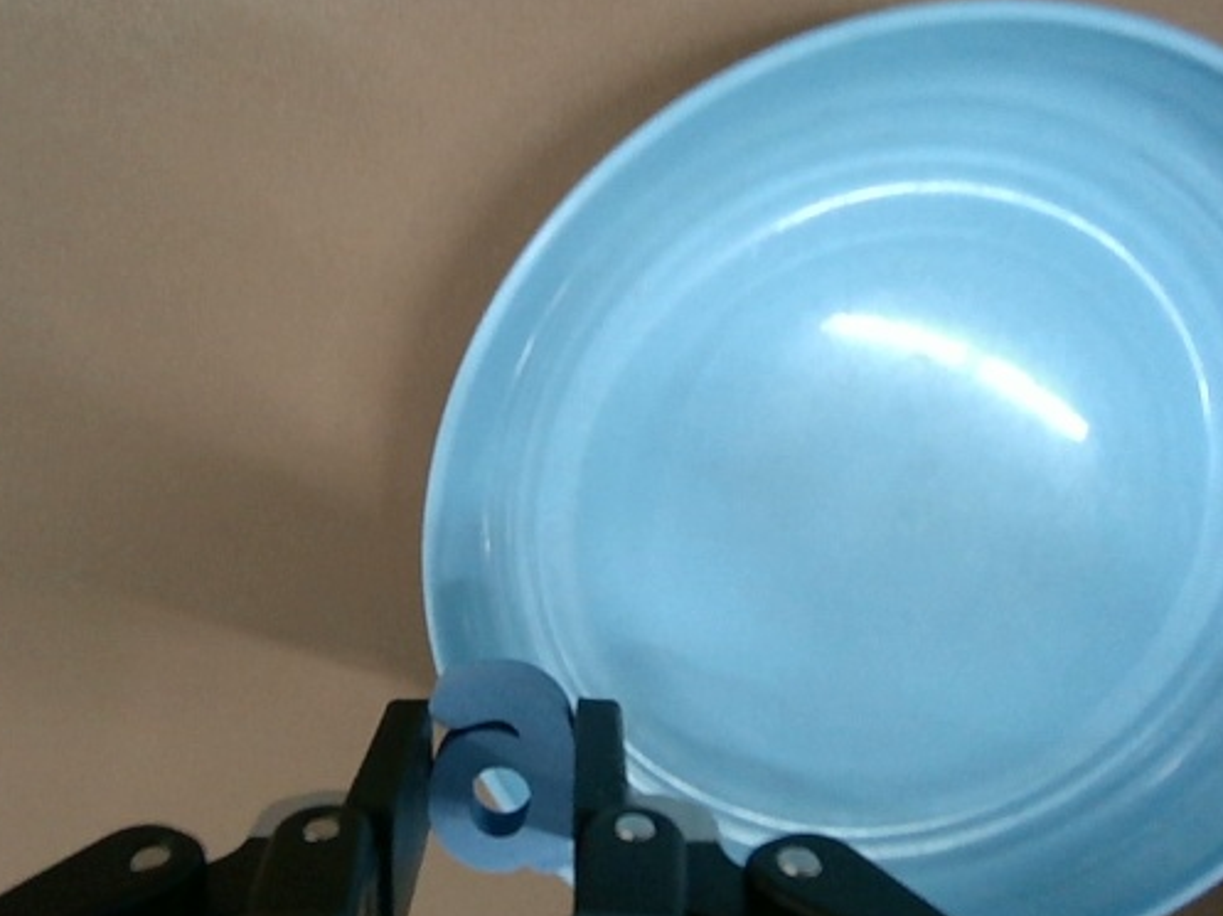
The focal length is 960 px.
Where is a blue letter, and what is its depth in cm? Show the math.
Pixel: (498, 764)
Edges: (501, 661), (501, 870)
Size in pixels = 870 − 661 = 209 px
Physical size ≈ 3.4 cm
Distance = focal length × physical size / size in pixels = 960 × 3.4 / 209 = 15.6 cm
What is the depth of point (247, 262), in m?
0.185
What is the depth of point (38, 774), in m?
0.210
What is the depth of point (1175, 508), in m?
0.201
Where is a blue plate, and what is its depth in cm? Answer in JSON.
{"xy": [899, 464], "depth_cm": 19.7}
